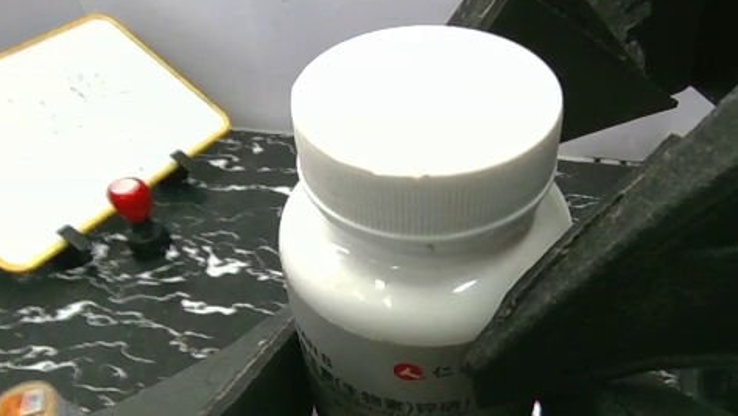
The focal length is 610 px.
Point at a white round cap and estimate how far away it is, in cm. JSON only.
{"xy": [428, 125], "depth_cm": 8.1}
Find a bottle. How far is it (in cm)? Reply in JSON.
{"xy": [424, 203], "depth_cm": 7.8}
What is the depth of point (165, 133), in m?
0.69
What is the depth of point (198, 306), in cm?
54.9
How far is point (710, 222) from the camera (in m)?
0.07
